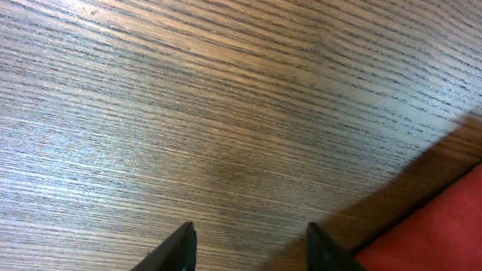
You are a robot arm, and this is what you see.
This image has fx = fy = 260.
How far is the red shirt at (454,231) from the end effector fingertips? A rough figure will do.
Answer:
Measured from the fingertips, the red shirt at (454,231) is 10 centimeters away.
